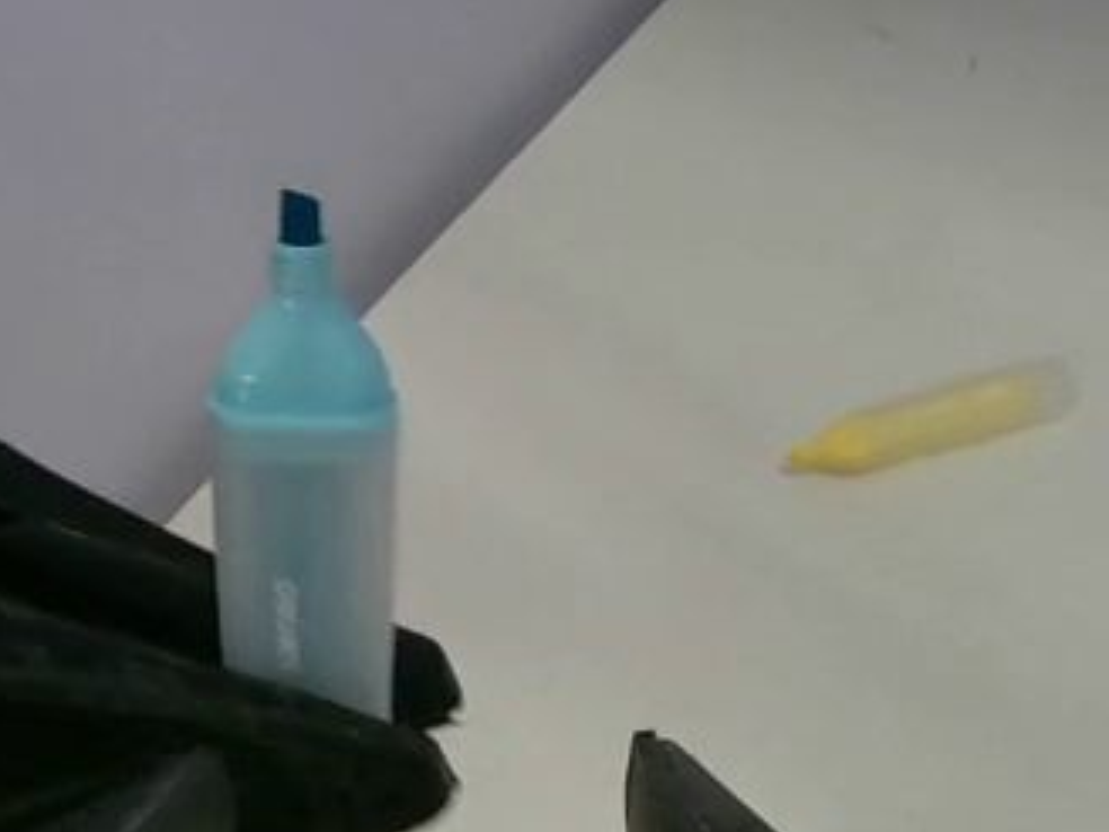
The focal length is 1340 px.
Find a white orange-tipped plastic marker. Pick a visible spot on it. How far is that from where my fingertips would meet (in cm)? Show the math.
Where the fingertips would meet: at (426, 774), depth ≈ 14.9 cm
White orange-tipped plastic marker: at (958, 414), depth ≈ 47.9 cm
Ahead = object depth − fingertip depth = 47.9 − 14.9 = 33.0 cm
Right of the fingertips ≈ 17.9 cm
Down from the fingertips ≈ -8.6 cm
Straight-line distance = √(ahead² + right² + down²) = √(33.0² + 17.9² + (-8.6)²) = 38.5 cm
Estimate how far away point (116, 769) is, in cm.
16.7
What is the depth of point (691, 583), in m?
0.50
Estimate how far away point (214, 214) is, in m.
0.61
